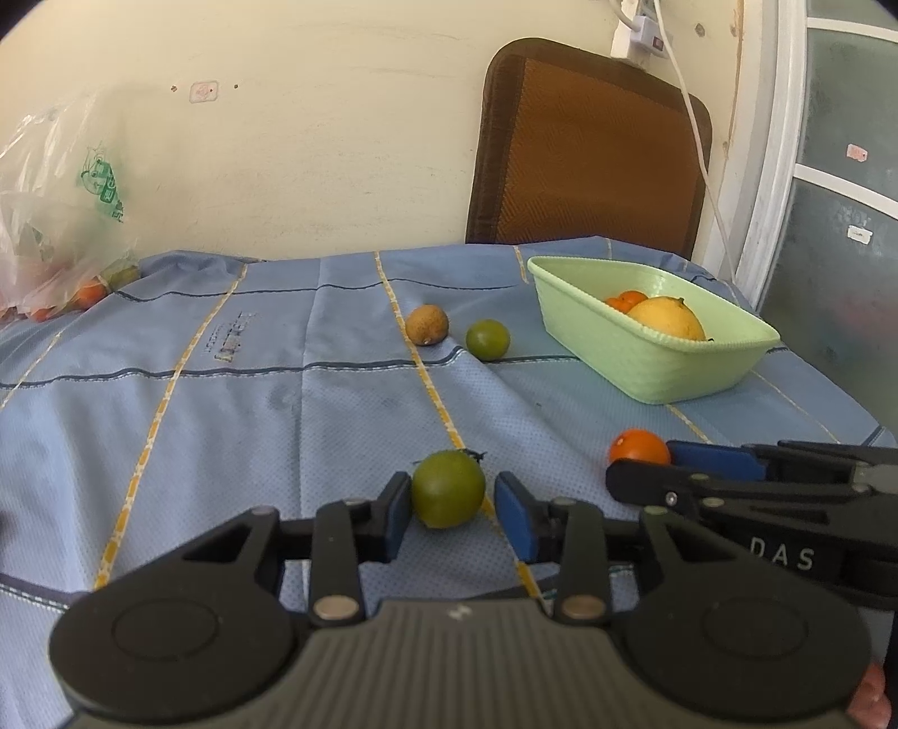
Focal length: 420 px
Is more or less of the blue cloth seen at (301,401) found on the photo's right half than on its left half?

less

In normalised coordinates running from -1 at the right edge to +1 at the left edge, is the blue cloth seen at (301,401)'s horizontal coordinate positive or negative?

positive

